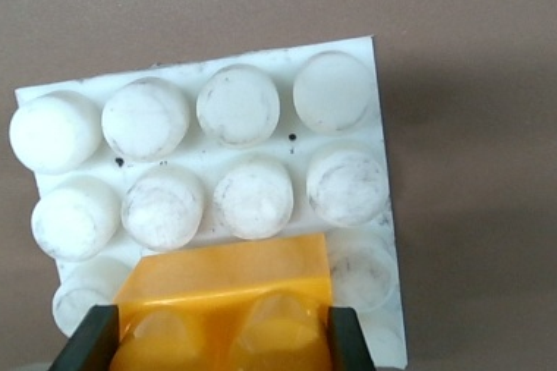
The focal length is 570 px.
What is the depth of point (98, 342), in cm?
14.0
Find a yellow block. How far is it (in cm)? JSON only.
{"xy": [216, 318], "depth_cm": 15.8}
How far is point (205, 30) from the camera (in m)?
0.199
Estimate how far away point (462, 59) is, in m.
0.198
